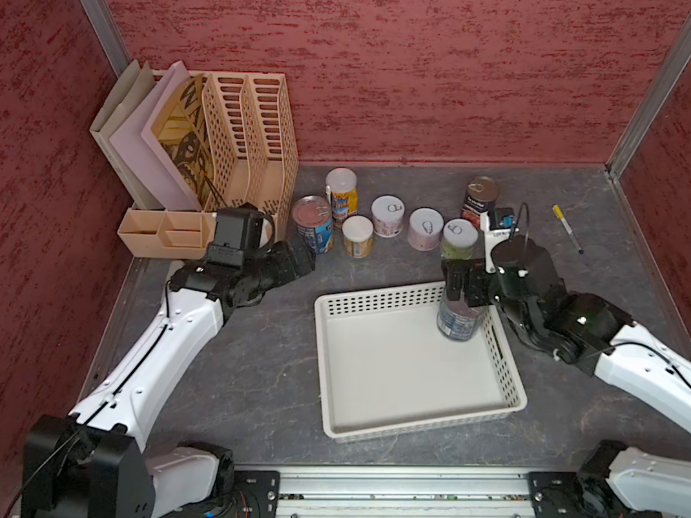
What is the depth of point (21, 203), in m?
0.75
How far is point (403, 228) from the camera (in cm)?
107.4
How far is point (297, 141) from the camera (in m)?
1.18
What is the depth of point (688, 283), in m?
0.99
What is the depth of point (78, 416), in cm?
42.3
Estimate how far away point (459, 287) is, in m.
0.70
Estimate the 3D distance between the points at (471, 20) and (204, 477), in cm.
91.7
